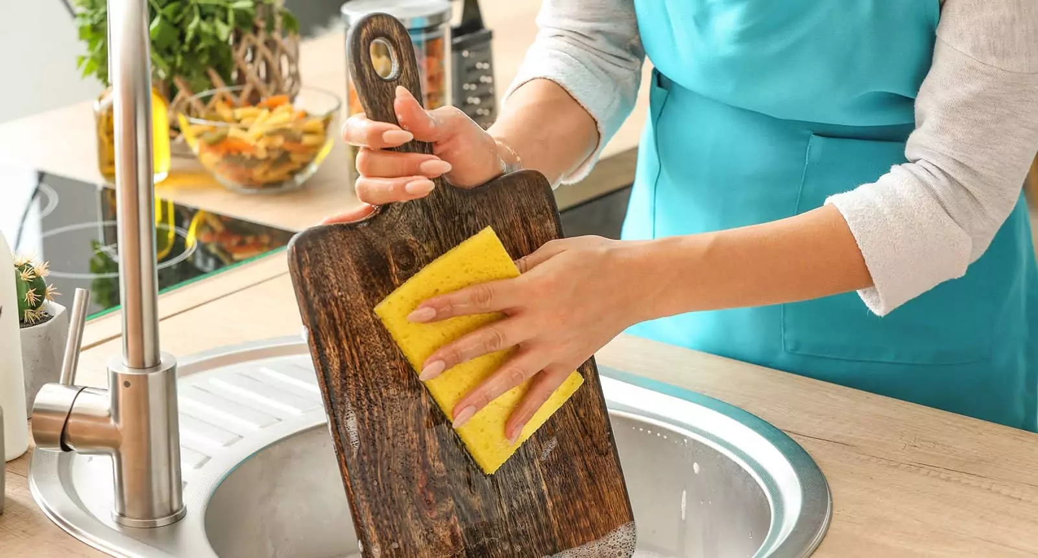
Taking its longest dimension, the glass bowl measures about 0.17 m.
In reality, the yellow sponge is 0.12 m wide.
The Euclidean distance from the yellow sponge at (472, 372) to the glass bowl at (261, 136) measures 0.75 m.
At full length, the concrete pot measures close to 0.09 m.
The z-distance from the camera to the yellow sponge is 1.30 m.
